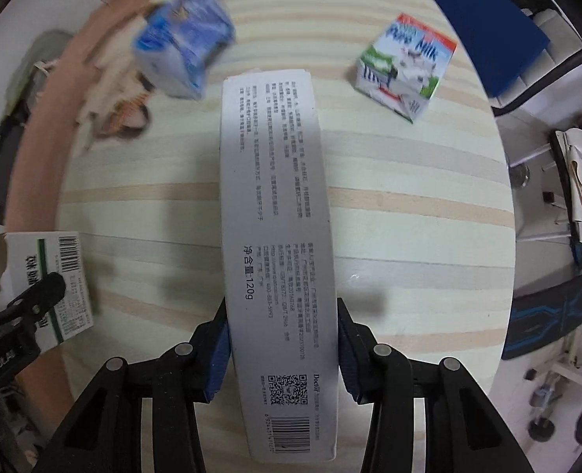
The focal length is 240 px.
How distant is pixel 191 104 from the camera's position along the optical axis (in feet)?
0.72

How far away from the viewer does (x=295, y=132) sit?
0.307 feet

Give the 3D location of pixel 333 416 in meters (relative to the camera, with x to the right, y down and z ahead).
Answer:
(0.020, 0.082, 0.088)

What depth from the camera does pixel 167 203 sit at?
21.2 centimetres

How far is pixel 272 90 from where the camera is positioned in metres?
0.10

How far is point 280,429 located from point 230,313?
6.4 cm

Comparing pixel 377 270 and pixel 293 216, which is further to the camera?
pixel 377 270

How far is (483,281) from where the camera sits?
0.588 feet

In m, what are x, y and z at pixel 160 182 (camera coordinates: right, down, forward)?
(-0.130, -0.055, 0.215)

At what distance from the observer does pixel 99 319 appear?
0.21 metres

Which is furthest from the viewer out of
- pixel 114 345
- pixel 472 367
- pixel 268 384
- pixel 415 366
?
pixel 114 345

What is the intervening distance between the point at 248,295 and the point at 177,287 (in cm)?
14.8

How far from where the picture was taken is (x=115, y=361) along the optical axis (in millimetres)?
59

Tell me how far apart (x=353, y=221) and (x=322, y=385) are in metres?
0.14

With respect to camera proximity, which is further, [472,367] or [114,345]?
[114,345]

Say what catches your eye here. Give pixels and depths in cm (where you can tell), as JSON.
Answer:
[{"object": "long white toothpaste box", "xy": [276, 226], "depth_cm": 9.2}, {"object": "blue crumpled carton", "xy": [182, 49]}, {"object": "blue mat", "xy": [480, 18]}, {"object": "cream striped rug", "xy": [402, 218], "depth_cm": 19.1}, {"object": "milk carton", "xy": [406, 69]}]

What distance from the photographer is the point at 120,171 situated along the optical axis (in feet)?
0.72
